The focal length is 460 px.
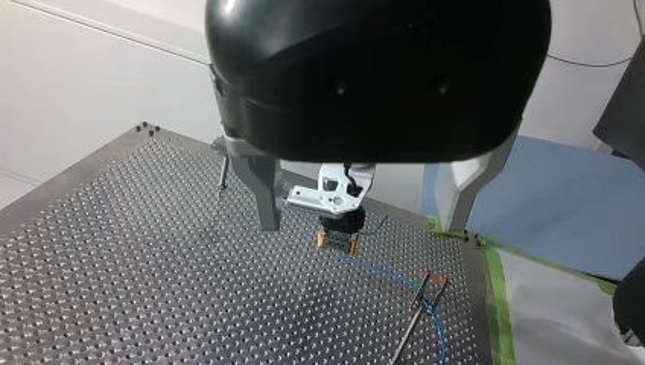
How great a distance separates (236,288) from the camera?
703 millimetres

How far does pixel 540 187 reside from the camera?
1.237 m

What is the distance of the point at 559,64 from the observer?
144.4cm

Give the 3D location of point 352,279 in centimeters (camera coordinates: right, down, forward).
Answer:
(4.2, 14.2, 79.9)

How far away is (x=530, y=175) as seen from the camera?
1.264 meters

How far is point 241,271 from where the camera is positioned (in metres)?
0.739

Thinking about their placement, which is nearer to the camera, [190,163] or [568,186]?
[190,163]

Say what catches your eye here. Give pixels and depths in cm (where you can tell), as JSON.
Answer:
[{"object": "orange-tipped clip", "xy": [434, 280]}, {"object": "thin blue cable", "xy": [387, 271]}, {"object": "blue mat", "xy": [548, 206], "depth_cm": 119.7}]

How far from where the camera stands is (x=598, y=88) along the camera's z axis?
57.68 inches

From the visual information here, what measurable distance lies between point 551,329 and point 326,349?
45.5 cm

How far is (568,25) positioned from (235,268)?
1.247 m

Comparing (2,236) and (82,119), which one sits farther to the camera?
(82,119)

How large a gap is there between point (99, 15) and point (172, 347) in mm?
1241

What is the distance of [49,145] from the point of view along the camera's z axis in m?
1.706

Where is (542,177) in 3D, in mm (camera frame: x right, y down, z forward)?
(585, -54, 1265)

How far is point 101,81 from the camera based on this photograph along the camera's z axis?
5.057ft

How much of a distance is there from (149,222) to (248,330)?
0.271m

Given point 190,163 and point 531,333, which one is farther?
point 190,163
